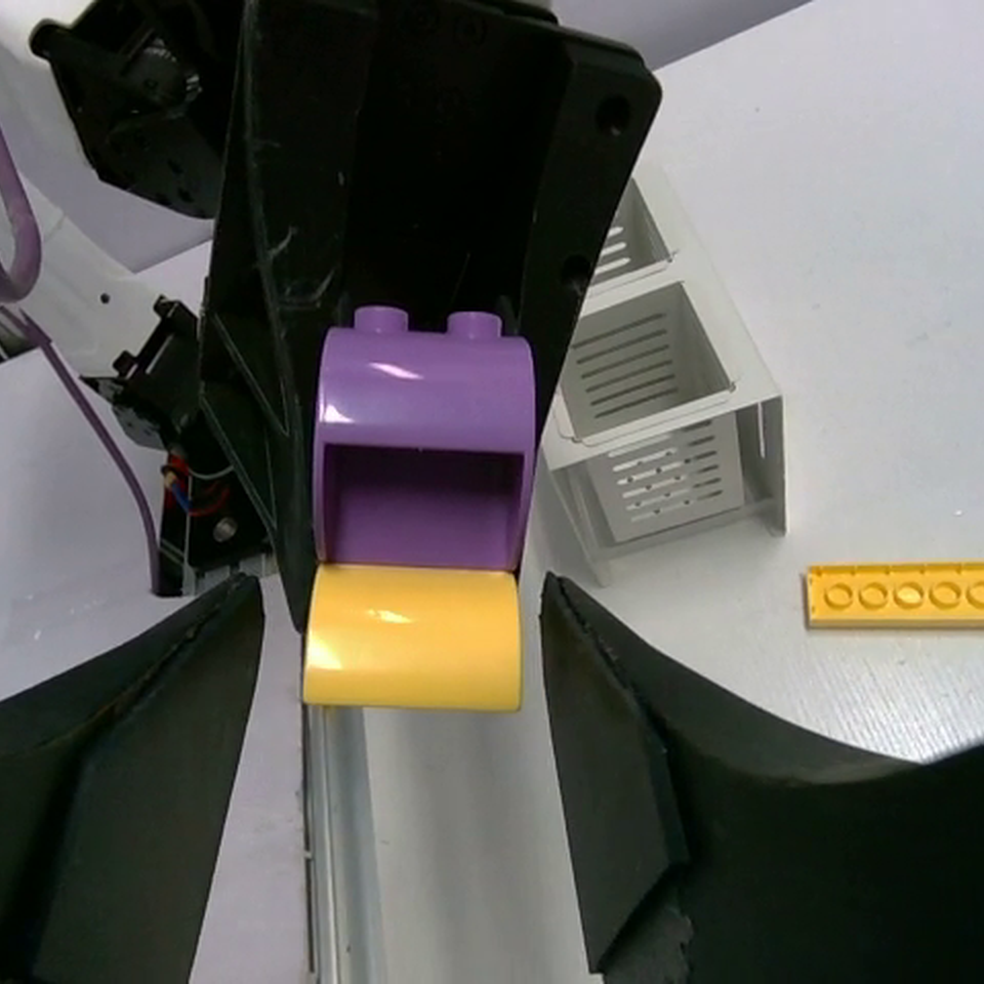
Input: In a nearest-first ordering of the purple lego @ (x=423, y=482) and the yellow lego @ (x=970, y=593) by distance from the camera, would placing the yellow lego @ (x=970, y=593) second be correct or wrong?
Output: correct
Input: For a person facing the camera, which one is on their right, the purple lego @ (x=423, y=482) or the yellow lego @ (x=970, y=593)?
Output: the purple lego
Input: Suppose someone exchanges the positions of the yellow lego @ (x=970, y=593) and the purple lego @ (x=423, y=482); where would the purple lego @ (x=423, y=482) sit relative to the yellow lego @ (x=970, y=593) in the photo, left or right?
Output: right
